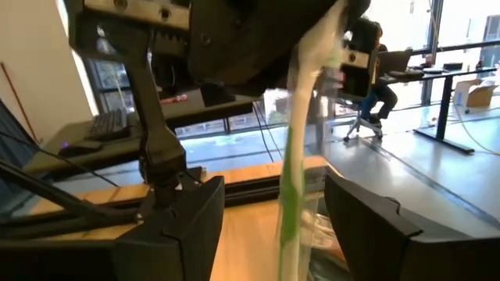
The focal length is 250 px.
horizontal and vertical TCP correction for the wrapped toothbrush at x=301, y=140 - Right 7 mm / up 22 mm.
